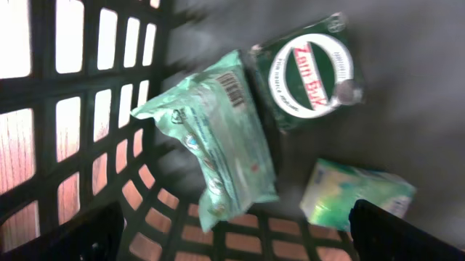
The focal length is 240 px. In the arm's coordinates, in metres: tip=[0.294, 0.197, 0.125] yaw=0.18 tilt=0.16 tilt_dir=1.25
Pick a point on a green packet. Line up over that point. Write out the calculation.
Green packet: pixel (204, 112)
Going straight down, the gripper lands at: (225, 153)
Gap right in the image ≈ -0.012 m
Gap up in the image ≈ 0.027 m
Image right, in the arm's axes = (cos(yaw), sin(yaw)) = (cos(0.18), sin(0.18)) = (0.984, 0.179)
Image up, in the arm's axes = (-sin(yaw), cos(yaw)) = (-0.179, 0.984)
Move = gap right × image right + gap up × image up = -0.012 × (0.984, 0.179) + 0.027 × (-0.179, 0.984) = (-0.017, 0.024) m
Goal = tip + move = (0.294, 0.197) + (-0.017, 0.024) = (0.277, 0.221) m
Distance to move = √((-0.017)² + 0.024²) = 0.029 m
Lined up before the move (within 0.02 m)? 0.029 ≥ 0.02, so no
